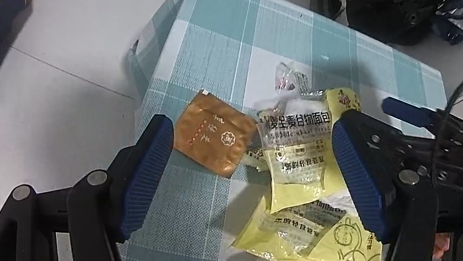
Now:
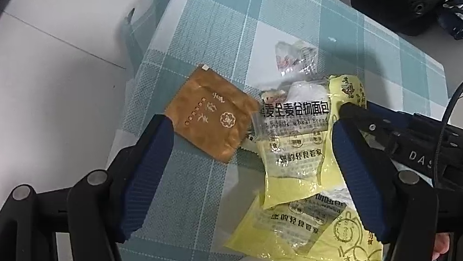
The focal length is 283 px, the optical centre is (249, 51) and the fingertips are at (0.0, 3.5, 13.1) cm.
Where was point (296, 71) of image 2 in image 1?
[292, 90]
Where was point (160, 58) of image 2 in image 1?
[163, 86]
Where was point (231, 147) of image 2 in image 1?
[233, 163]
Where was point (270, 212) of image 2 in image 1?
[273, 216]
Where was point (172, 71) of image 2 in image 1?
[175, 97]
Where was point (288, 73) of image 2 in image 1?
[284, 91]
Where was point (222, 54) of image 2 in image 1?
[220, 79]
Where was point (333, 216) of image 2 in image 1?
[333, 222]
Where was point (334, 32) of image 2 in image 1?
[327, 51]
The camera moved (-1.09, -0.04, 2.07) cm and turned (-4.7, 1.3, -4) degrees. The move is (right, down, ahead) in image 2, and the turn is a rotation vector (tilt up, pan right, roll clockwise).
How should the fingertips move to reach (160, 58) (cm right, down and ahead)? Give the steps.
Same point in image 1: (163, 86)
Lens distortion: small
With the camera's turn undone = (163, 86) rotated by (4.7, -1.3, 4) degrees = (155, 57)
Parallax in x = 155 - 160 = -5 px, too small to triangulate
Estimated depth: about 21.9 cm
Right of the camera: about -7.2 cm
Down from the camera: about 0.5 cm
From the fingertips = (right, down, depth) - fingertips = (-7.2, 0.5, 21.9) - (0.0, 3.5, 13.1) = (-7.2, -3.0, 8.8) cm
Between the fingers? no
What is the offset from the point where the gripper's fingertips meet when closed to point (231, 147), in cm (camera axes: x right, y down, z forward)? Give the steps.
Same point in image 1: (233, 163)
Lens distortion: too large to triangulate
Estimated depth: about 20.4 cm
Right of the camera: about -1.3 cm
Down from the camera: about 7.2 cm
From the fingertips = (right, down, depth) - fingertips = (-1.3, 7.2, 20.4) - (0.0, 3.5, 13.1) = (-1.3, 3.7, 7.3) cm
Between the fingers? no
